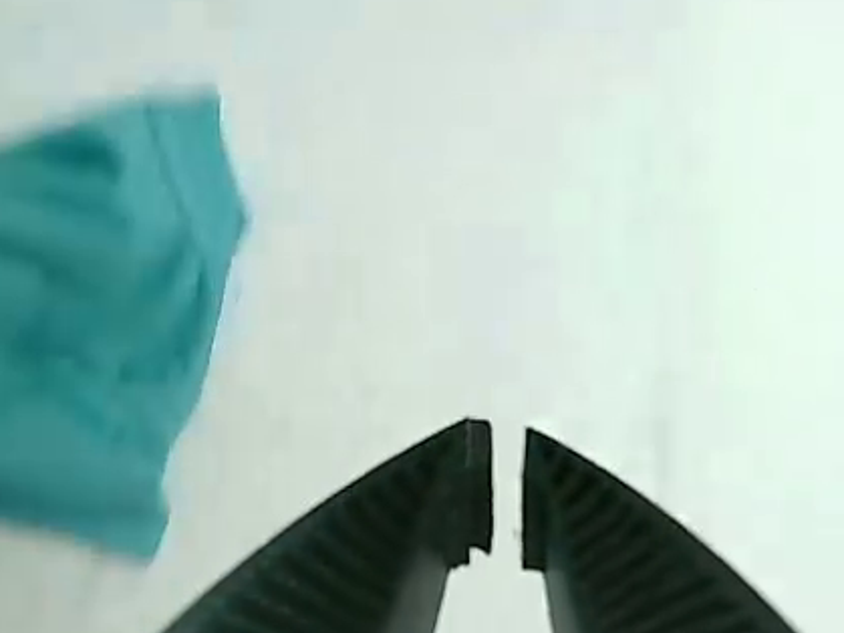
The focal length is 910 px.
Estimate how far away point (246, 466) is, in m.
0.326
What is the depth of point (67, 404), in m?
0.327
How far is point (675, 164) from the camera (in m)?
0.385
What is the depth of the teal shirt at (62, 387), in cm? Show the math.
Real size ~ 15.4 cm
Edge pixels: (62, 130), (62, 531)
Size in the image = 531 - 130 = 401 px
Distance = focal length * real size / size in the image = 910 * 15.4 / 401 = 34.9 cm
